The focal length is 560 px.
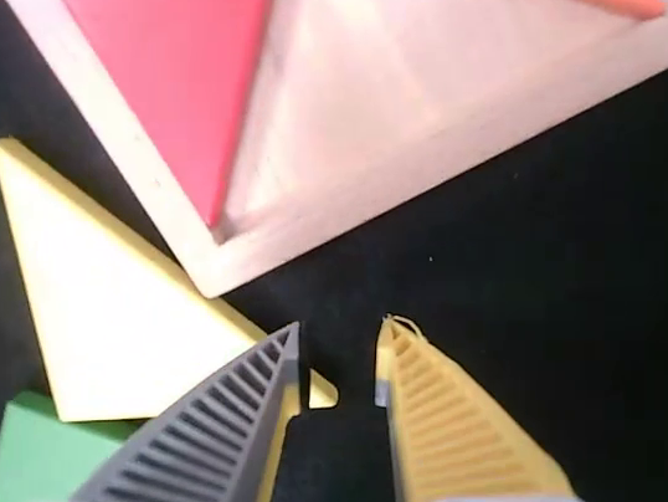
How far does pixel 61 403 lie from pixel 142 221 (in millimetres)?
54

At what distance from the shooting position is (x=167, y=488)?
81mm

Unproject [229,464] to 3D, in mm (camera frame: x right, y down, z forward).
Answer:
(-16, 33, 87)

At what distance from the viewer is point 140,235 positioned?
0.450 ft

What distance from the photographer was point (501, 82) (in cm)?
12.2

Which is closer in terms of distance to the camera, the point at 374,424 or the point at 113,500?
the point at 113,500

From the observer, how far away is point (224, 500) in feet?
0.26

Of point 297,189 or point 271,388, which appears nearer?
point 271,388

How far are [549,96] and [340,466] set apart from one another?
0.351 feet

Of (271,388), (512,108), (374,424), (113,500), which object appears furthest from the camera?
(374,424)

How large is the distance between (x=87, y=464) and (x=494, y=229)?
0.12 meters

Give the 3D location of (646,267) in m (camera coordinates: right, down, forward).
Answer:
(0.075, 0.004, 0.136)

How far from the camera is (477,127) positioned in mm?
124

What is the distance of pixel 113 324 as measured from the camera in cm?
14.1

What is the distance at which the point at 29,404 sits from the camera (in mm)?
146

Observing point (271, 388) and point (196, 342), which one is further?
point (196, 342)

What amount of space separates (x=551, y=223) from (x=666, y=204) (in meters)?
0.03

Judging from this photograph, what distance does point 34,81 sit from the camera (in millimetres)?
125

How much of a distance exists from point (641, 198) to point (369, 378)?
7.8 centimetres

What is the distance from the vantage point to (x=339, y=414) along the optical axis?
0.15 m

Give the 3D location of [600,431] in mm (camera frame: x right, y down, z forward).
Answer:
(71, 48, 152)

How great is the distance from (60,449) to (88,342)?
1.20 inches

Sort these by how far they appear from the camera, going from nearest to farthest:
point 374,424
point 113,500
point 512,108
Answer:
point 113,500 < point 512,108 < point 374,424
